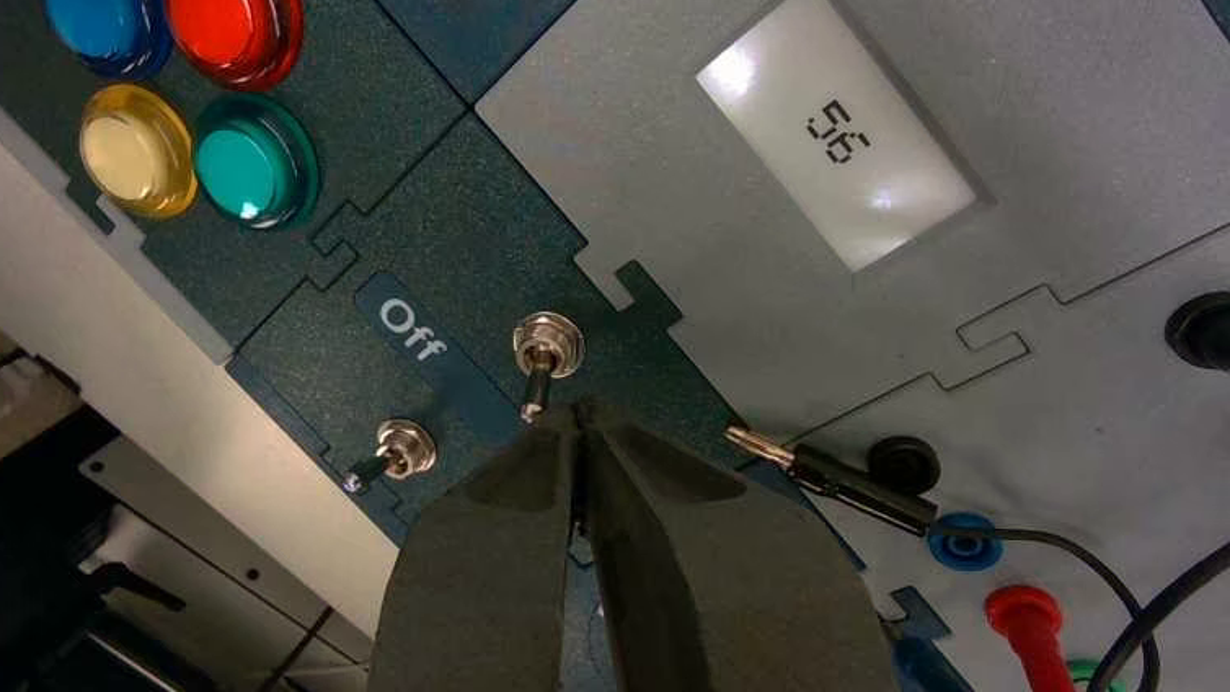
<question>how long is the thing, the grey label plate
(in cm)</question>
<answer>close to 5.2 cm</answer>
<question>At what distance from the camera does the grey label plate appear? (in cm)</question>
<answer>Roughly 13.3 cm from the viewpoint.</answer>
